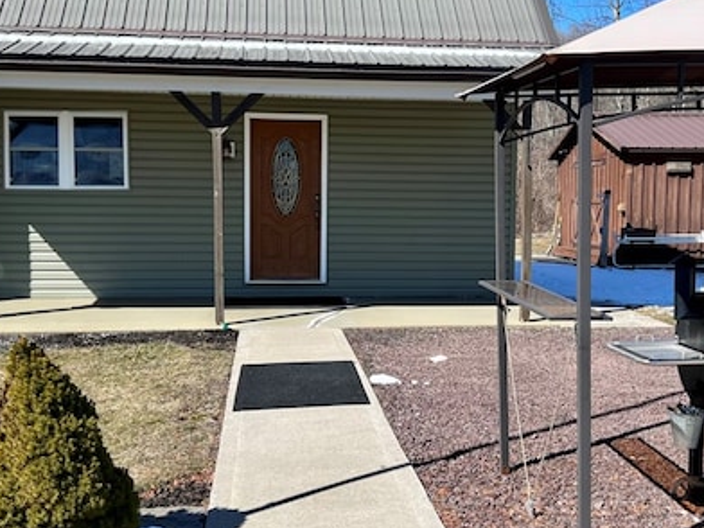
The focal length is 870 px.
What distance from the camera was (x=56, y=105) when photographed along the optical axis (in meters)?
10.6

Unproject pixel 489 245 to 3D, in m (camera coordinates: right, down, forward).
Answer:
(1.79, -0.25, 11.23)

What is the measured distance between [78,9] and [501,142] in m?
7.79

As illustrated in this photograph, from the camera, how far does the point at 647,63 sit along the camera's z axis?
3394mm

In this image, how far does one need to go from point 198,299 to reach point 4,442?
770 cm

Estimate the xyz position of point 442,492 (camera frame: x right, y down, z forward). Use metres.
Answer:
(0.45, 1.14, 4.32)

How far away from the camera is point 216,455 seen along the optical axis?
5020 mm

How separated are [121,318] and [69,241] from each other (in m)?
1.75

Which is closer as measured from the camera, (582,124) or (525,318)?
(582,124)

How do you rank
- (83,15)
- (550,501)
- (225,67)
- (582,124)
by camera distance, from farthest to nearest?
(83,15), (225,67), (550,501), (582,124)

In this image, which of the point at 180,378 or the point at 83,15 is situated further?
the point at 83,15

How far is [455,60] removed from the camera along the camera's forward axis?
32.1 ft

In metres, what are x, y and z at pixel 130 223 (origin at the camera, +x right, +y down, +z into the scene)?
(-2.75, -0.50, 10.82)

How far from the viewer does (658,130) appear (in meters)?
18.2

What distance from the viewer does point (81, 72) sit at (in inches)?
344

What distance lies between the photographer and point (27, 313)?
992 cm

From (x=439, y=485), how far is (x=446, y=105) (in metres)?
7.33

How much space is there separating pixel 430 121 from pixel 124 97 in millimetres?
3808

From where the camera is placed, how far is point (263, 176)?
11.0 m

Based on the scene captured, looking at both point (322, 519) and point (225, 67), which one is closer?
point (322, 519)

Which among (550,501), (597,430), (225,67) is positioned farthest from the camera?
(225,67)

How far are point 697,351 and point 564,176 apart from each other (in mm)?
17740

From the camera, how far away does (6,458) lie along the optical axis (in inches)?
128
